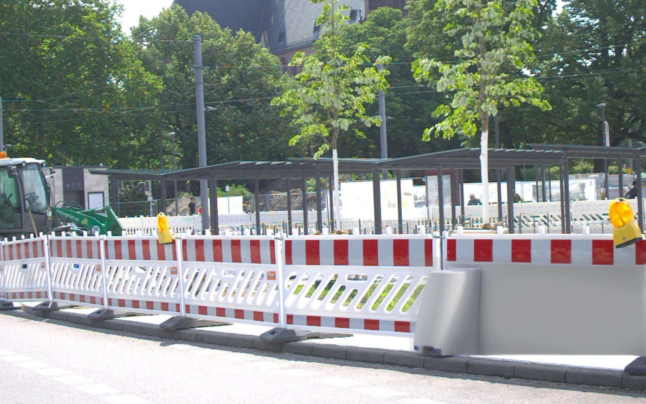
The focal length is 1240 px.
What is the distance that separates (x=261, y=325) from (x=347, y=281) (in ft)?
28.5

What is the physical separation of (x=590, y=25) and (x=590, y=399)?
6172cm

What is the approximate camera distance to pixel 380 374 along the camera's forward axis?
1049 cm

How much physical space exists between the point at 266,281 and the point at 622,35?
48.7 metres

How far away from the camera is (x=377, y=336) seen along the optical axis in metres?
12.0

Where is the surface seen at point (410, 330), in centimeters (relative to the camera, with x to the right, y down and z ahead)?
(81, 119, 1148)

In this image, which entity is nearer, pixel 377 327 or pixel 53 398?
pixel 53 398

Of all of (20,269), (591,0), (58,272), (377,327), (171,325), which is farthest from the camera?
(591,0)

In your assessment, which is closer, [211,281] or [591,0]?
[211,281]

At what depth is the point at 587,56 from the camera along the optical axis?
2814 inches

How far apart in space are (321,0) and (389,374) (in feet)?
44.1

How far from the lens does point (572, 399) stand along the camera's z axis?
9.07m

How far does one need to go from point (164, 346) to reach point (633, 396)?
5688mm

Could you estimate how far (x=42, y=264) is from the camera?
61.3ft

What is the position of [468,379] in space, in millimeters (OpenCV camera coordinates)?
(1198, 1448, 10163)

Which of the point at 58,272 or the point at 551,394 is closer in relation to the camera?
the point at 551,394

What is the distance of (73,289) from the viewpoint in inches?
692

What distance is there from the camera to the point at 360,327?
39.3 ft

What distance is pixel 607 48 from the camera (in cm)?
7005

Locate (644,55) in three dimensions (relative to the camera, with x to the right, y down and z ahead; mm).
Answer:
(18264, -8251, 70375)

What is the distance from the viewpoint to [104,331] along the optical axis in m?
15.2

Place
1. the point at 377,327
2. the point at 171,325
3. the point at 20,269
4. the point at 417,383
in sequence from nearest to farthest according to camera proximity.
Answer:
1. the point at 417,383
2. the point at 377,327
3. the point at 171,325
4. the point at 20,269

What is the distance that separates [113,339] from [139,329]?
106cm
